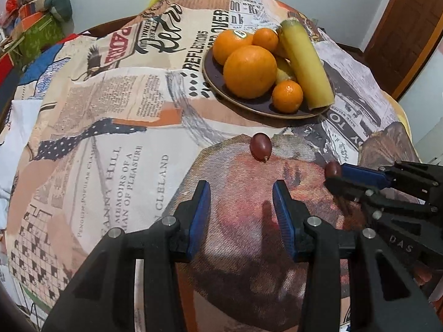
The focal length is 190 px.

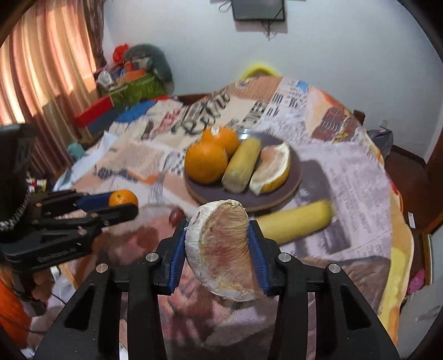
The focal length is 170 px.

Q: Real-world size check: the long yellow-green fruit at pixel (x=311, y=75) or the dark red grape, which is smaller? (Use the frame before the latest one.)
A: the dark red grape
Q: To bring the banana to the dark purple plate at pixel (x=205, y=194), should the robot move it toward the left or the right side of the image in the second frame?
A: left
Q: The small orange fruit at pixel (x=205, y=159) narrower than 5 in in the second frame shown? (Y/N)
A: Y
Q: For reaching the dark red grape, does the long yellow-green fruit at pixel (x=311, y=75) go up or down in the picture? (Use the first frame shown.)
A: down
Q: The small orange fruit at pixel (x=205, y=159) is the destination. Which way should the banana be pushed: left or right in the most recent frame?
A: left
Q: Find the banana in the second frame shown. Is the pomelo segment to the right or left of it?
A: left
